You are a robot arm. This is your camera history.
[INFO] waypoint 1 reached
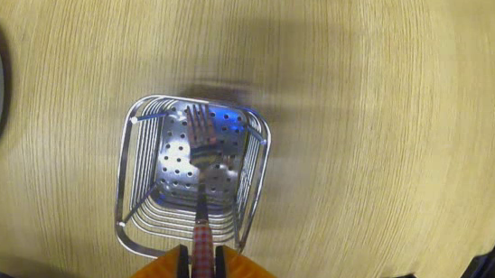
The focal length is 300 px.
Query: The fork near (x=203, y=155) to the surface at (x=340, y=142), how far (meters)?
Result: Close to 0.12 m.
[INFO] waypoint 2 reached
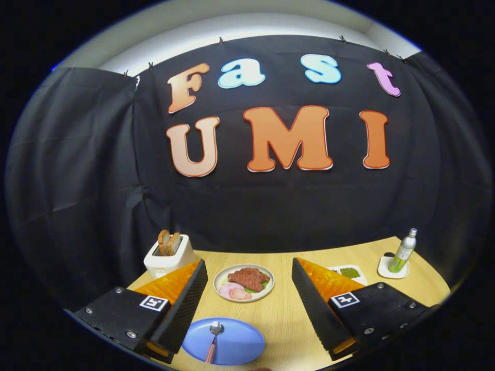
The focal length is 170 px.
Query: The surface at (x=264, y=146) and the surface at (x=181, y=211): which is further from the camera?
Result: The surface at (x=181, y=211) lies farther out.
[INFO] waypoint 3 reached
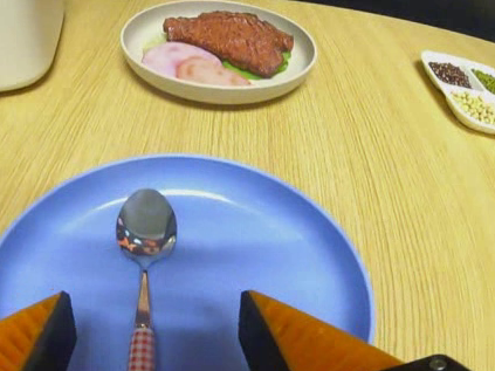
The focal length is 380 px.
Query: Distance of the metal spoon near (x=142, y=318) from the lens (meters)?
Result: Roughly 0.18 m from the viewpoint.
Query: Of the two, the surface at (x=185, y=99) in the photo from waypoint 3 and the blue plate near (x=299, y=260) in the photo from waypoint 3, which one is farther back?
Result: Probably the surface at (x=185, y=99) in the photo from waypoint 3.
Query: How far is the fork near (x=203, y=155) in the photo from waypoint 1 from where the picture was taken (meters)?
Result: About 0.22 m from the camera.
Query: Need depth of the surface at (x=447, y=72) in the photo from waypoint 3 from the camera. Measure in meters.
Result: The camera is 0.42 m from the surface at (x=447, y=72) in the photo from waypoint 3.
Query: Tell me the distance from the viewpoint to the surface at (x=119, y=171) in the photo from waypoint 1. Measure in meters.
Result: The surface at (x=119, y=171) in the photo from waypoint 1 sits about 0.24 m away.
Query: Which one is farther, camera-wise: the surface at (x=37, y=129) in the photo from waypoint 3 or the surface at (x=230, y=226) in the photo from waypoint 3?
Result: My answer is the surface at (x=37, y=129) in the photo from waypoint 3.
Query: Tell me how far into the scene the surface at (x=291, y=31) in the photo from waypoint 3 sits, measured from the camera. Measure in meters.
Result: Estimated at 0.41 m.
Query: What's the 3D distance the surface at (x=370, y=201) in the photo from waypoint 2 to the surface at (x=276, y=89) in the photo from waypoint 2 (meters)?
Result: They're about 0.72 m apart.
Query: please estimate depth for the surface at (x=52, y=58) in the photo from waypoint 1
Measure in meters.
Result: I'd estimate 0.23 m.
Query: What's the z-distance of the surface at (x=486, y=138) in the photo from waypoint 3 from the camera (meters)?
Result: About 0.37 m.
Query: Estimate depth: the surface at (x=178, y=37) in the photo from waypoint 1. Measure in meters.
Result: Around 0.23 m.
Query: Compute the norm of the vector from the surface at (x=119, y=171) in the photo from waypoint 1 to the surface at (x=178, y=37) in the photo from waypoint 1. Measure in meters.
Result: Looks like 0.14 m.
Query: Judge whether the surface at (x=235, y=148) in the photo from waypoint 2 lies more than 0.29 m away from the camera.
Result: yep
